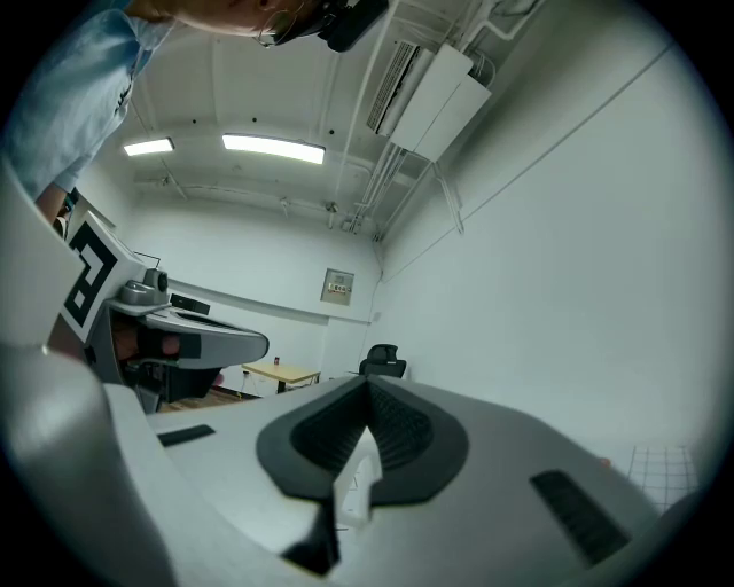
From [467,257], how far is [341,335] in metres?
1.918

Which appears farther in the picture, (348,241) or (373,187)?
(348,241)

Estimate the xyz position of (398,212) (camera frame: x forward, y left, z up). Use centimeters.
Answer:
(242.0, -45.7, 116.5)

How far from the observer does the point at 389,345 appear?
1.455m

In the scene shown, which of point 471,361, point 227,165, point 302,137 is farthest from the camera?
point 227,165

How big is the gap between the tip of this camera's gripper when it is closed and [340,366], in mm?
2481

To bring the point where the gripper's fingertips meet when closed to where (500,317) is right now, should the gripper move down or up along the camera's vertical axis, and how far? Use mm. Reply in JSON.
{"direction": "down", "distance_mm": 92}

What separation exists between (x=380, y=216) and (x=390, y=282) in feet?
3.473

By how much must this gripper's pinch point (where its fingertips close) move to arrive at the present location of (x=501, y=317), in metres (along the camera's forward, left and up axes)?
(0.702, -0.744, -0.091)

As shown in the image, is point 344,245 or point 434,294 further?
point 344,245

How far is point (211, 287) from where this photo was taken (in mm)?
2028

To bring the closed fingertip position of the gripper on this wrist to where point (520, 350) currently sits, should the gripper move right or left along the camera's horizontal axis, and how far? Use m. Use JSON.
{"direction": "right", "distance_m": 0.742}

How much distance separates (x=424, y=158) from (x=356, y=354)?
2.669m

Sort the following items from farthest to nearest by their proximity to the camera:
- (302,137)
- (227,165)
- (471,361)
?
(227,165), (302,137), (471,361)

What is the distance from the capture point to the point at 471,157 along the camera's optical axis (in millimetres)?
1320

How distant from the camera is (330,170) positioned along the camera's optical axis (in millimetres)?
2091

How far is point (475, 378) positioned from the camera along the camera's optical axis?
2.761 ft

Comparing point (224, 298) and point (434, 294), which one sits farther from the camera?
point (224, 298)

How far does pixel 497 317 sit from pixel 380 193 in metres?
2.033

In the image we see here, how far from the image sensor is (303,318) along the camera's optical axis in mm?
2387

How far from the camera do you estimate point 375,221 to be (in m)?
2.669

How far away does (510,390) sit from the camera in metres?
0.620

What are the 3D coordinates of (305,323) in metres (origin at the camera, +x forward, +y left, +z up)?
(2.380, 0.892, -0.474)

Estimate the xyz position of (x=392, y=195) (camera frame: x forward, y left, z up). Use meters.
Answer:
(2.157, -0.339, 1.296)

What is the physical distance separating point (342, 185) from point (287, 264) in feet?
4.693

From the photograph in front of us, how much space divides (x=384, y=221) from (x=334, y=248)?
0.916 metres

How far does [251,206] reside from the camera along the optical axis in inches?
95.92
